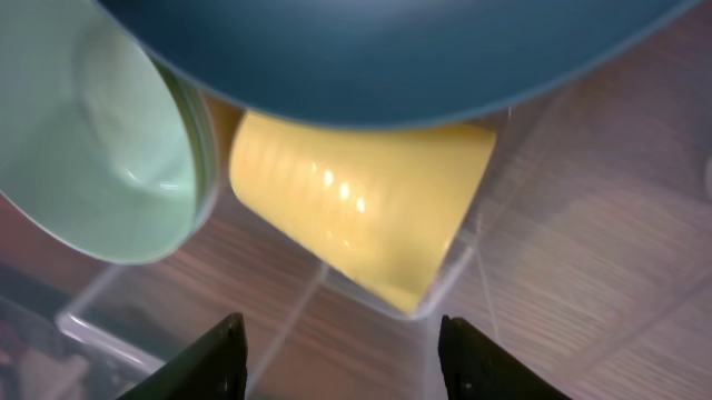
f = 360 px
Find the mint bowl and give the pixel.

(x=90, y=132)

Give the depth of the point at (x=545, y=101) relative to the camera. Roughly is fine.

15 cm

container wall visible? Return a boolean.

true

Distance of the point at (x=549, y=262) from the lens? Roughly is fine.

19 cm

